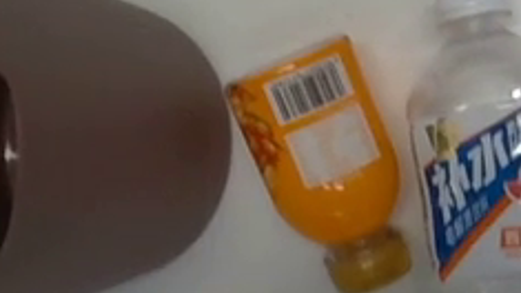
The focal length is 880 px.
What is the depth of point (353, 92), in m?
0.389
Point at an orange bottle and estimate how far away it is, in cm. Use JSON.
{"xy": [307, 114], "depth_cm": 38.5}
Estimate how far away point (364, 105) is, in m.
0.393
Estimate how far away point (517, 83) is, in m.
0.353
